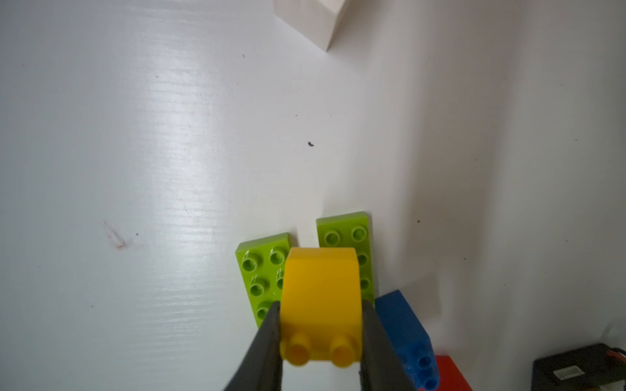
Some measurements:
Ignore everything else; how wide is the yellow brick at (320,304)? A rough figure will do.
0.03 m
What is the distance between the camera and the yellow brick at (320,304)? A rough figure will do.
0.09 m
